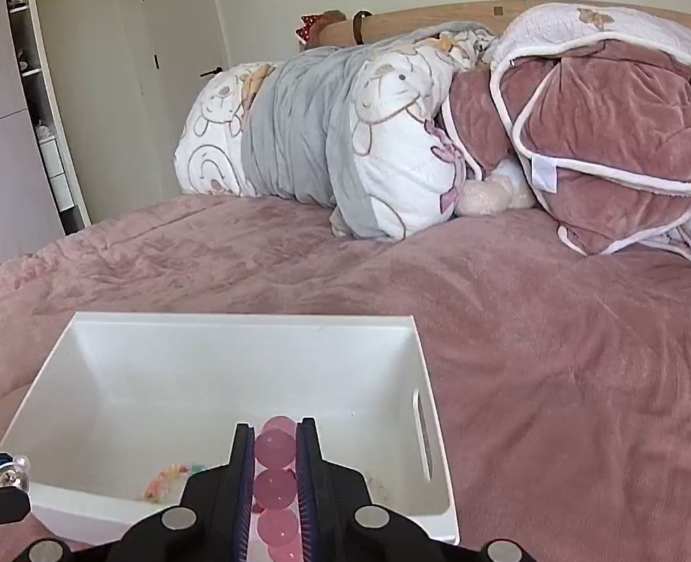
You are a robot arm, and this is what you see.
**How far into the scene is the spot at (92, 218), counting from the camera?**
2435 mm

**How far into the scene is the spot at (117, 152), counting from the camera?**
2508 mm

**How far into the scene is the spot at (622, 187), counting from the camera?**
618 mm

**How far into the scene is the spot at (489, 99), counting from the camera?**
754 mm

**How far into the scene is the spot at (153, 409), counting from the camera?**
362 mm

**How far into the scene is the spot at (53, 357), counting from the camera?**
276 mm

